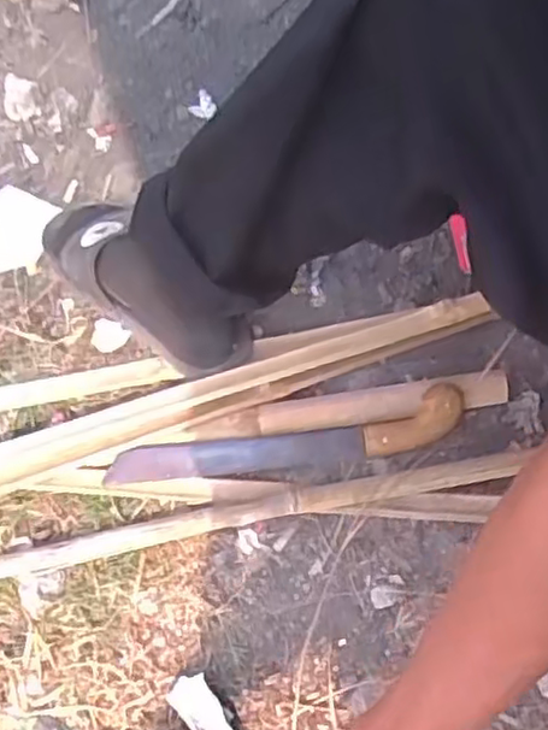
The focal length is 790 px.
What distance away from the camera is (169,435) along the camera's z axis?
717mm

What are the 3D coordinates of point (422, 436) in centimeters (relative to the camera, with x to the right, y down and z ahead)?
(13.4, 6.8, 70.1)

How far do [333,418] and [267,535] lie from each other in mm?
122

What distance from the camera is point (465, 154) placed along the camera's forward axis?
14.99 inches

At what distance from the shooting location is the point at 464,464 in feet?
2.23

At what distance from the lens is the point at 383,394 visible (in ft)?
2.36

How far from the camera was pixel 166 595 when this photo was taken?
674 millimetres

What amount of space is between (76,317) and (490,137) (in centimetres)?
53.3

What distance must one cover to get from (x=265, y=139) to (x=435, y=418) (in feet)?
1.09

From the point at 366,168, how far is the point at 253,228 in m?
0.11

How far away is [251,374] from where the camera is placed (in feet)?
2.38

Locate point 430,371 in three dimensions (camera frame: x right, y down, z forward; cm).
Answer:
(15.3, 1.0, 76.2)

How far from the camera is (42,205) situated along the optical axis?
0.88 metres

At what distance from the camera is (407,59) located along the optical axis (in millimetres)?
377

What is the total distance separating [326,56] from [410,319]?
1.169ft

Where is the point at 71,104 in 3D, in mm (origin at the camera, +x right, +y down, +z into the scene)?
(-232, -294, 950)

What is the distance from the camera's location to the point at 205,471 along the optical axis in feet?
2.34
